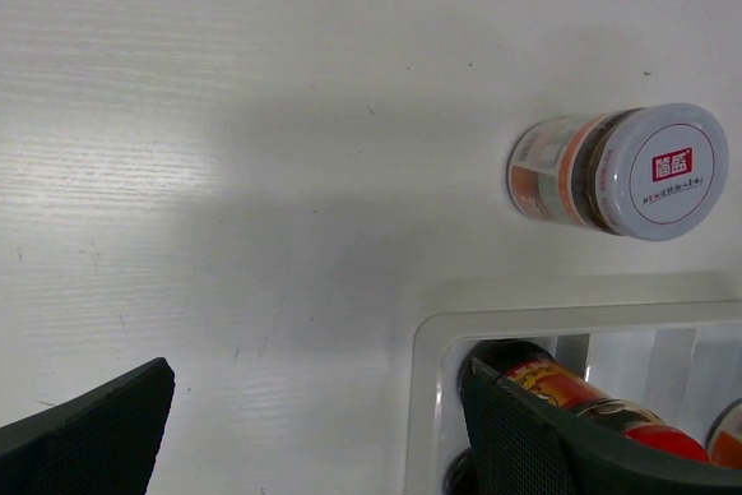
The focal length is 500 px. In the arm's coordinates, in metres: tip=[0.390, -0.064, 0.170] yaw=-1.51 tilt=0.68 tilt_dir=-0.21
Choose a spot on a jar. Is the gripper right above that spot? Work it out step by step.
Jar: at (638, 172)
Spot straight below the gripper: (271, 280)
Gap right in the picture ≈ 0.157 m
Gap up in the picture ≈ 0.061 m
Picture right, in the arm's axes = (cos(yaw), sin(yaw)) = (cos(-1.51), sin(-1.51)) = (0.061, -0.998)
Picture up, in the arm's axes = (-sin(yaw), cos(yaw)) = (0.998, 0.061)
Move = gap right * picture right + gap up * picture up = 0.157 * (0.061, -0.998) + 0.061 * (0.998, 0.061) = (0.070, -0.153) m
New position = tip + move = (0.390, -0.064) + (0.070, -0.153) = (0.460, -0.217) m
Distance to move = sqrt(0.070^2 + (-0.153)^2) = 0.168 m
Lined up (within 0.02 m)? 0.168 >= 0.02, so no
